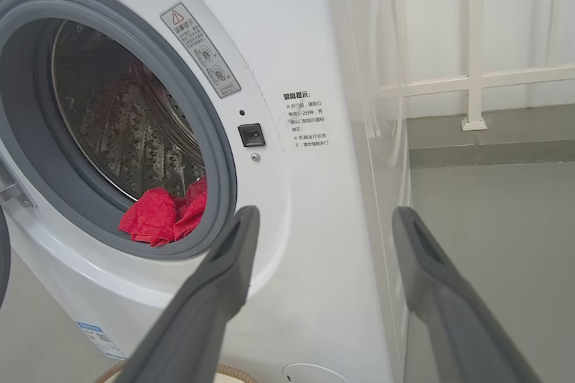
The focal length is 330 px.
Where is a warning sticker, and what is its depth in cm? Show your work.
Pixel: (176, 17)
Edge pixels: (171, 9), (233, 93)
Size in the image = √((233 − 171)² + (93 − 9)²) = 104 px
Physical size ≈ 8.1 cm
Depth = focal length × physical size ÷ size in the image = 330 × 8.1 ÷ 104 = 25.7 cm
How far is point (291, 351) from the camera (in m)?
0.43
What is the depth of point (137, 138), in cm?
66.5
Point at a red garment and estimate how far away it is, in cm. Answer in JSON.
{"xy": [161, 217], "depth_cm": 45.7}
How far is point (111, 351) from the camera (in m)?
0.61
